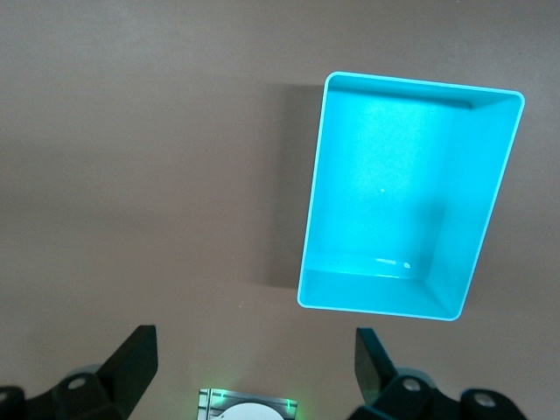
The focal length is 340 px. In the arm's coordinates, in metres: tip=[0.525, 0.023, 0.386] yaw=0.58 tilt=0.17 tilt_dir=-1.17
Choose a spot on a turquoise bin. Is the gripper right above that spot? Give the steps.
Turquoise bin: pixel (413, 152)
Spot straight below the gripper: (279, 180)
Gap right in the picture ≈ 0.208 m
Gap up in the picture ≈ 0.043 m
Picture right, in the arm's axes = (cos(yaw), sin(yaw)) = (cos(0.58), sin(0.58)) = (0.836, 0.548)
Picture up, in the arm's axes = (-sin(yaw), cos(yaw)) = (-0.548, 0.836)
Move = gap right × picture right + gap up × picture up = 0.208 × (0.836, 0.548) + 0.043 × (-0.548, 0.836) = (0.150, 0.150) m
New position = tip + move = (0.525, 0.023) + (0.150, 0.150) = (0.675, 0.173) m
Distance to move = √(0.150² + 0.150²) = 0.212 m
Lined up (within 0.02 m)? 0.212 ≥ 0.02, so no
